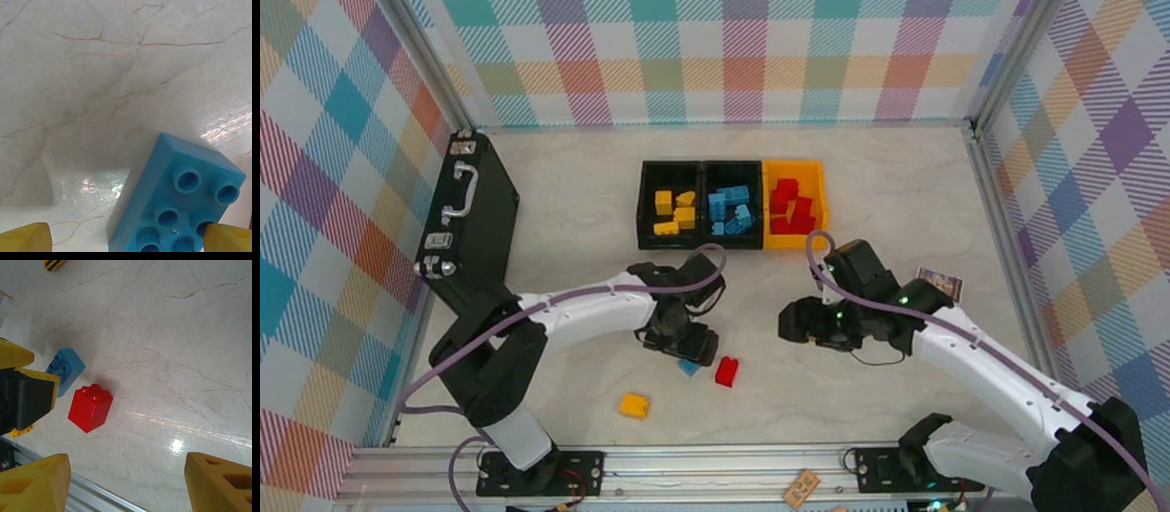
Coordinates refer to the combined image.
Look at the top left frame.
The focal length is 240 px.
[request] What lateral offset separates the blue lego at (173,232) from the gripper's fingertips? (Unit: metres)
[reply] right by 0.018
